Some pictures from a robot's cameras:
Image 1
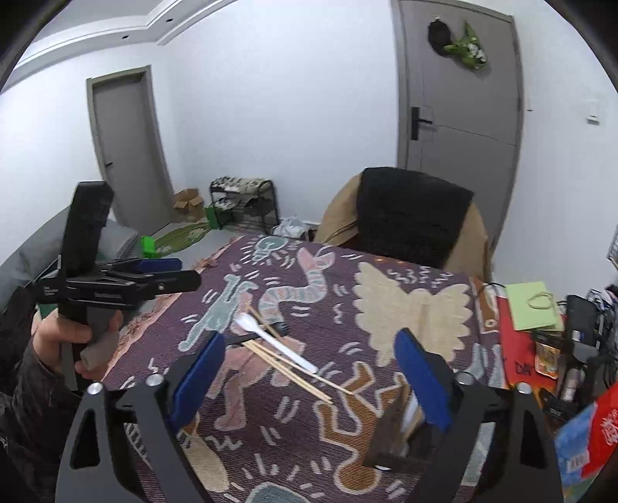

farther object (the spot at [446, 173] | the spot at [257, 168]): spot at [257, 168]
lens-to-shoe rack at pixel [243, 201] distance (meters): 2.058
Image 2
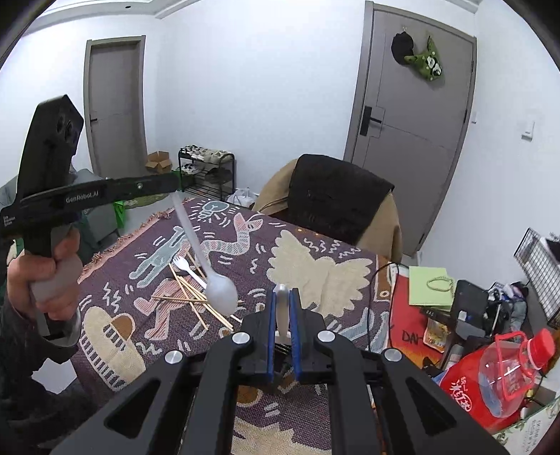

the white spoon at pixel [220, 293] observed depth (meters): 0.228
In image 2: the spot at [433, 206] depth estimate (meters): 1.439
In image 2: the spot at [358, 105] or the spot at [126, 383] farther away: spot at [358, 105]
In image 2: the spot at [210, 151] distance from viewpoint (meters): 1.949
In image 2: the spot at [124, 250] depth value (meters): 0.480
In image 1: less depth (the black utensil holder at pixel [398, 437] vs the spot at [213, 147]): black utensil holder at pixel [398, 437]
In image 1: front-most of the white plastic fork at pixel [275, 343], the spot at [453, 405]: spot at [453, 405]
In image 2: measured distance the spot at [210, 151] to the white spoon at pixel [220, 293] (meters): 1.995
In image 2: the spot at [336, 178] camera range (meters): 0.654
